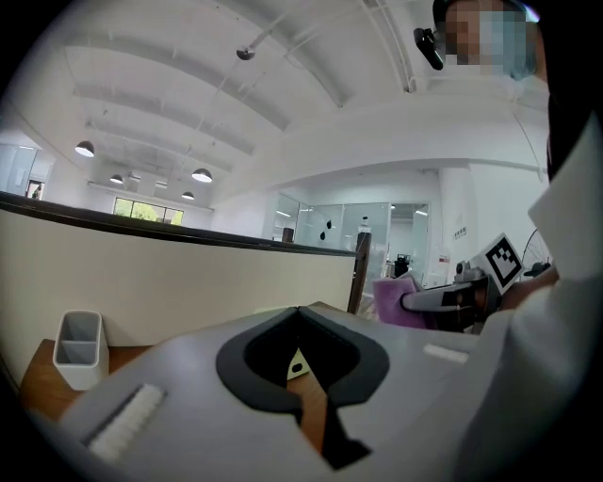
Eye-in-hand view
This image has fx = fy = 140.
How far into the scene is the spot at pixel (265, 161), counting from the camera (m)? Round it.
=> Roughly 3.42 m.
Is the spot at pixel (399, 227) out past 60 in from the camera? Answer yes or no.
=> Yes.
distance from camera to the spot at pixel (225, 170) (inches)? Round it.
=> Roughly 173 in.
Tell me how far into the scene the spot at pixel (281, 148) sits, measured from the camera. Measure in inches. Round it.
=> Roughly 121 in.
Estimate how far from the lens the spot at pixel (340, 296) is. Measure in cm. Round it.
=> Roughly 95 cm.
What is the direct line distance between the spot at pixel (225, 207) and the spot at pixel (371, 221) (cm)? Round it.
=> Roughly 486 cm.
